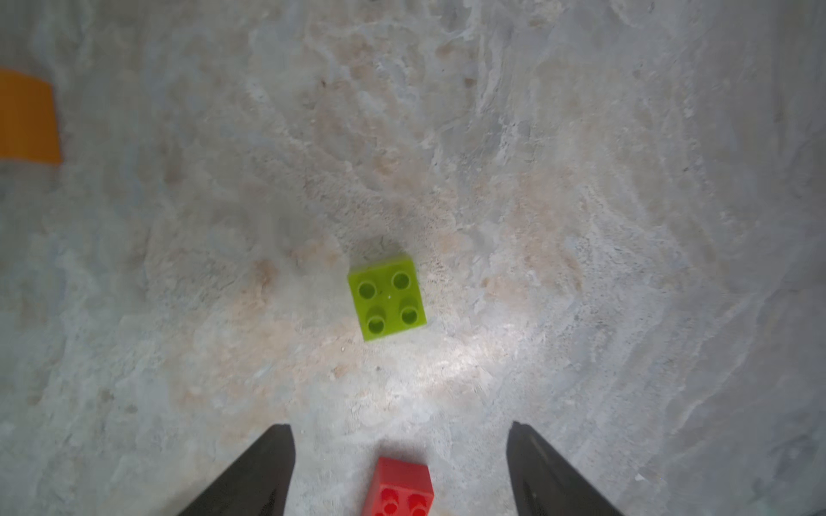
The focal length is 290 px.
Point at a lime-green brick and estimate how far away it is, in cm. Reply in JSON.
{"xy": [386, 297], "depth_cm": 13.6}
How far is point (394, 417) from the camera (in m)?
0.164
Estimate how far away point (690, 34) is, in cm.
13.9
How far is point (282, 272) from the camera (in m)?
0.140
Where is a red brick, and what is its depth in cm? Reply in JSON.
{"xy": [400, 489], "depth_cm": 15.5}
